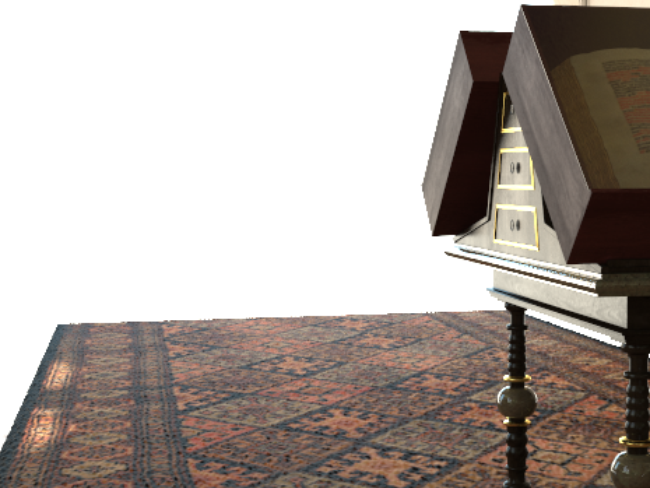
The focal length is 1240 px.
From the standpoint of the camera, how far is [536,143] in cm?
356

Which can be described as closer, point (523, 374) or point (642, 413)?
point (642, 413)

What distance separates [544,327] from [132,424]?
520 centimetres

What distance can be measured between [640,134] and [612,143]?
10 cm

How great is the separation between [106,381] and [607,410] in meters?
3.53

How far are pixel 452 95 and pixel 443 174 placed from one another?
308 millimetres

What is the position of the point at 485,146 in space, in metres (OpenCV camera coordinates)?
(0.58, -0.35, 4.46)

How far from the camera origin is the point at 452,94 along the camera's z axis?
14.7 ft

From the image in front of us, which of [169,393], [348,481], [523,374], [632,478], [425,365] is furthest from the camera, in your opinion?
[425,365]

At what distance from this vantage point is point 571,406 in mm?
7560

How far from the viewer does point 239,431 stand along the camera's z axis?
7.00 meters

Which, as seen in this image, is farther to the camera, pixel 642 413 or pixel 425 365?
pixel 425 365

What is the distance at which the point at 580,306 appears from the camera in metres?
3.82

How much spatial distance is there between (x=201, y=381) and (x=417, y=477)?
10.3 ft

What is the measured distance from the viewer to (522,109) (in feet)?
12.1

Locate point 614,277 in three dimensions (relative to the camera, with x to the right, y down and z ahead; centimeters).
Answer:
(78, 9, 331)

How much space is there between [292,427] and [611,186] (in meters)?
4.21

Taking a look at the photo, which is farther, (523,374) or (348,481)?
(348,481)

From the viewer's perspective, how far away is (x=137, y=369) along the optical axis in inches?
365

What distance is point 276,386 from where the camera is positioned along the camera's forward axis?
843cm

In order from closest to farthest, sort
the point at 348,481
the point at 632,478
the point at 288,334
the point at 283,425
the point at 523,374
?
the point at 632,478
the point at 523,374
the point at 348,481
the point at 283,425
the point at 288,334

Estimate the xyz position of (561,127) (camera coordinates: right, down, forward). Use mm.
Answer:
(642, -315, 3344)

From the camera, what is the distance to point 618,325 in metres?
3.52
